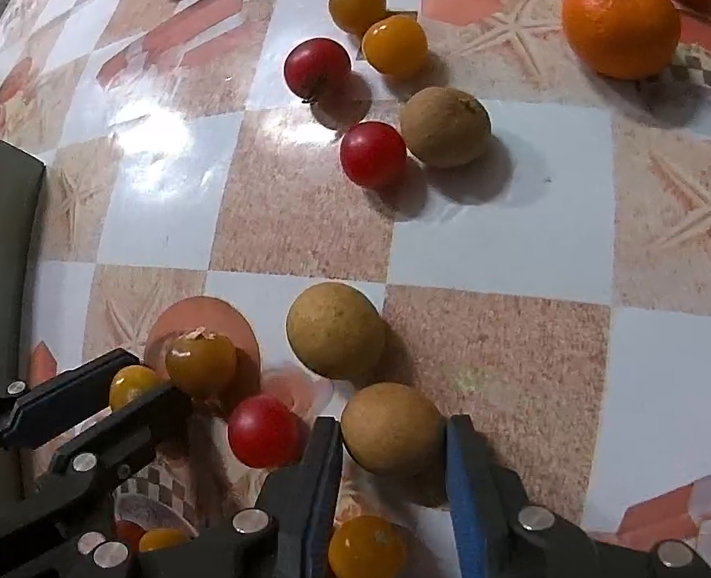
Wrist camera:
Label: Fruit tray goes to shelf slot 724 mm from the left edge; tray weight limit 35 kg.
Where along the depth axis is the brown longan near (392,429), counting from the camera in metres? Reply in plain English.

Roughly 0.104 m.

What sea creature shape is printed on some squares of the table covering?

A starfish

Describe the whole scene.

Small round fruits in red, yellow-orange and brown are scattered over a shiny patterned table covering, with a larger orange fruit near the top right. Black gripper fingers reach in from the bottom, and one pair is around a brown fruit.

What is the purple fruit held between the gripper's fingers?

The fruit between the gripper's fingers is light brown, not purple, and looks like a longan.

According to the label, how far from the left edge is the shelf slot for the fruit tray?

The label puts the slot 724 mm from the left edge.

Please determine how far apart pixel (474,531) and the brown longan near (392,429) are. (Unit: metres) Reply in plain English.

approx 0.035 m

